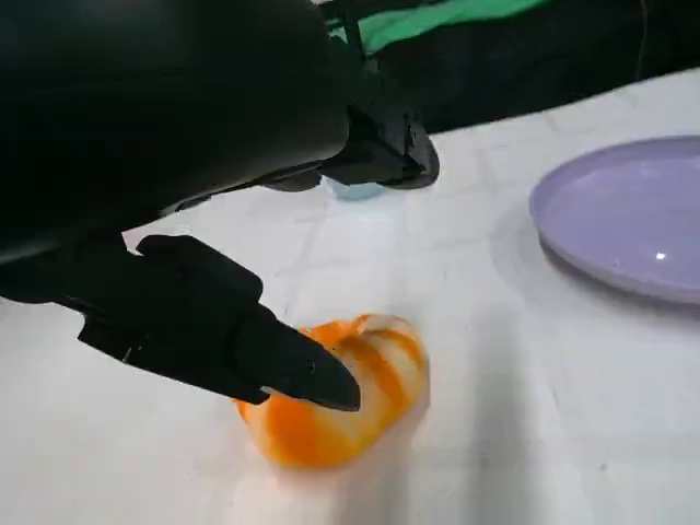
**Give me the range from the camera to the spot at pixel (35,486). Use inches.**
10.2in or so.

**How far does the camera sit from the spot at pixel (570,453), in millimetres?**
Looks like 195mm.

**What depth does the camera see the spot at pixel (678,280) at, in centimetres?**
It's roughly 26.2cm from the lens.

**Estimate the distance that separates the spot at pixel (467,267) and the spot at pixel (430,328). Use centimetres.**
Estimated: 7.0cm.

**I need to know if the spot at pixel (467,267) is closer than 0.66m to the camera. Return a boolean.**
true

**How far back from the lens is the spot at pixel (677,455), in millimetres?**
The spot at pixel (677,455) sits about 183mm away.

